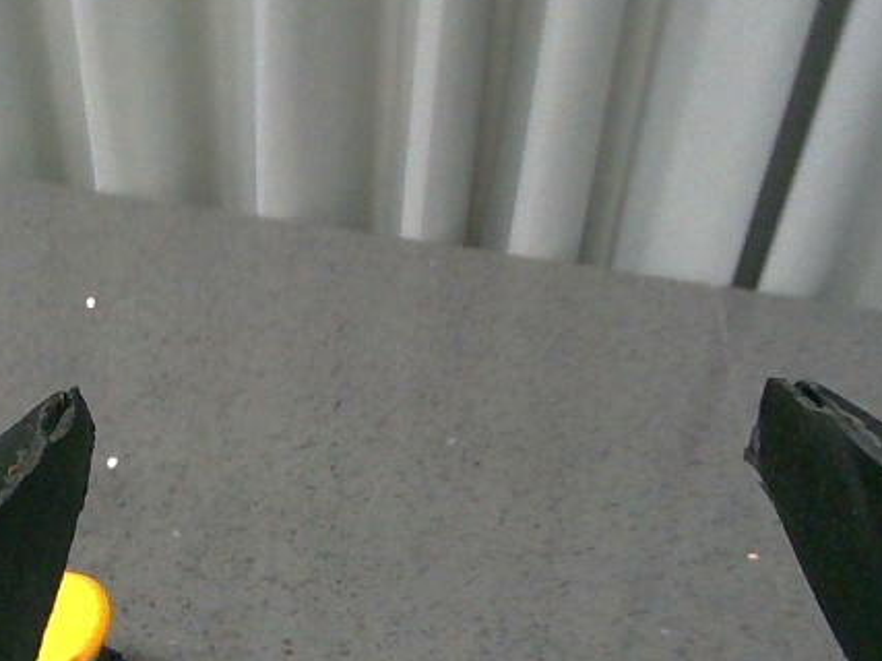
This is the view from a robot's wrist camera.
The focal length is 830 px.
<question>Find the depth of the yellow button. (in inches) Just the number.</question>
<answer>10.7</answer>
<question>Tell me the sideways distance I'd have to cover to line up with the yellow button. (in inches) Just the number. Positive means right.</question>
<answer>-3.6</answer>
<question>Tell me the up/down offset of the yellow button relative to the end effector's line of sight in the wrist image. (in inches) Just the number. Count up as positive.</question>
<answer>-7.0</answer>
